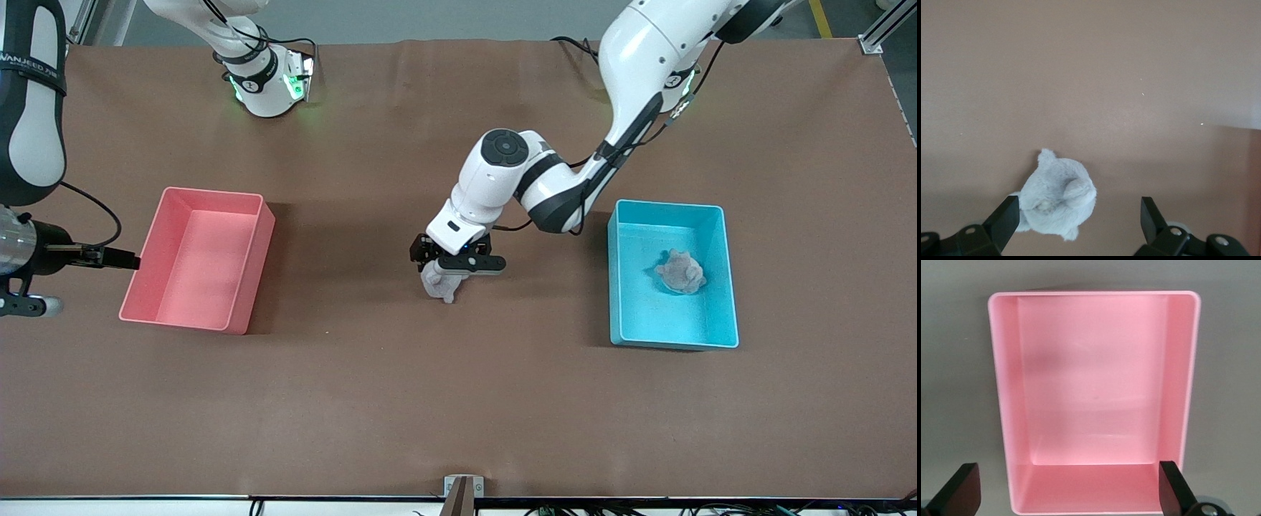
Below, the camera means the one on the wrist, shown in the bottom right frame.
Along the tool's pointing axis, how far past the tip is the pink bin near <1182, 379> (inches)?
9.1 in
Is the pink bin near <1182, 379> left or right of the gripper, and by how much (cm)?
13.3 cm to the right
